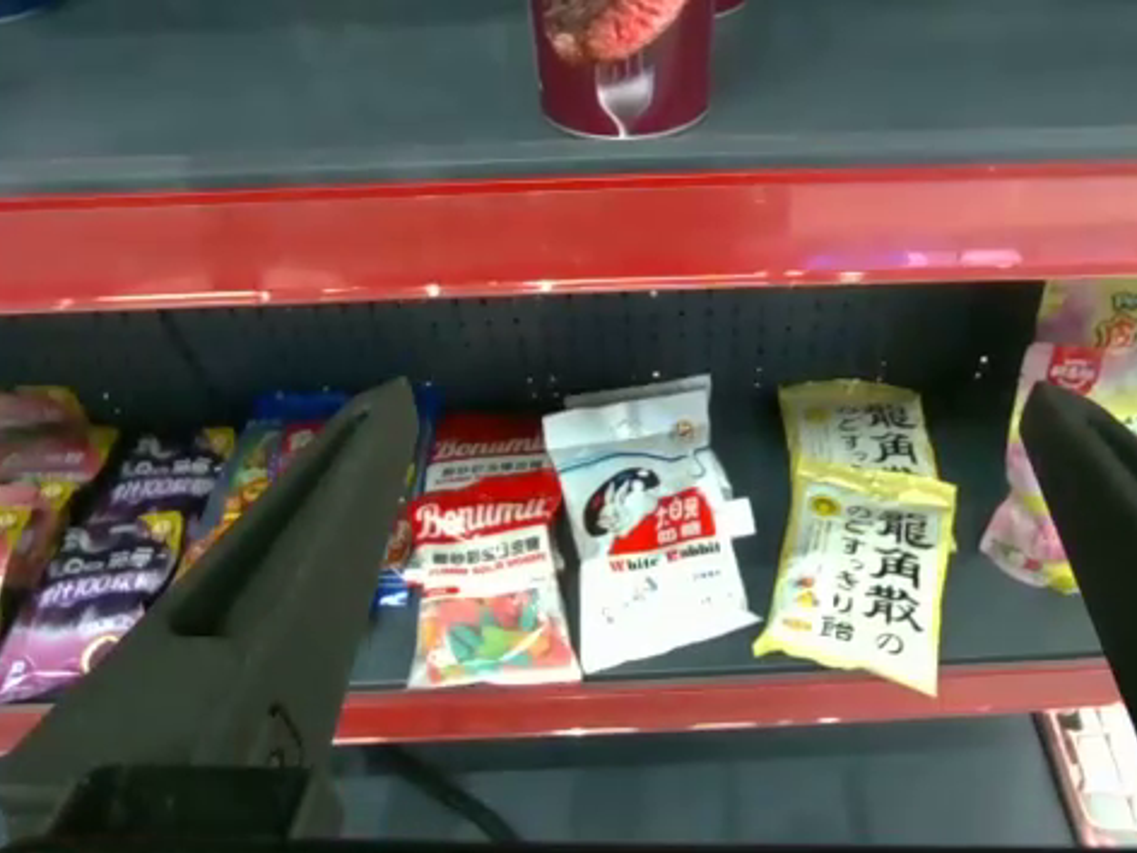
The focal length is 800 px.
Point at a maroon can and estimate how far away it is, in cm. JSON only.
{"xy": [622, 49], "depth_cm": 26.4}
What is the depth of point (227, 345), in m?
0.72
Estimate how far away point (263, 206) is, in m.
0.28
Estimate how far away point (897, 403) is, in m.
0.74
